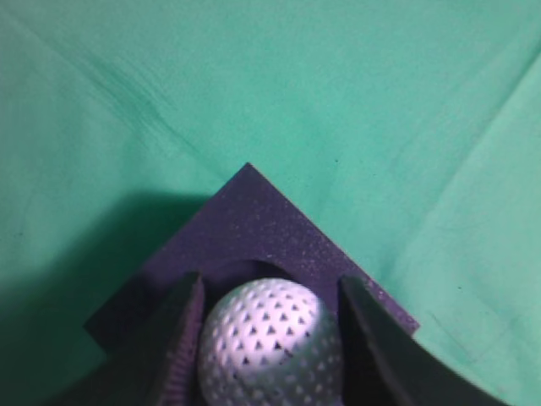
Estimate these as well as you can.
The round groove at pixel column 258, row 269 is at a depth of 6 in.
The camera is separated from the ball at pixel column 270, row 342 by 4 in.
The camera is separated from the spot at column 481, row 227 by 9 in.
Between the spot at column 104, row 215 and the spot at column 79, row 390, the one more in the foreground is the spot at column 79, row 390.
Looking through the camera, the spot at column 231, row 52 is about 11 in away.
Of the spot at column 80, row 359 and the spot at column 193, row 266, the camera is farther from the spot at column 80, row 359.
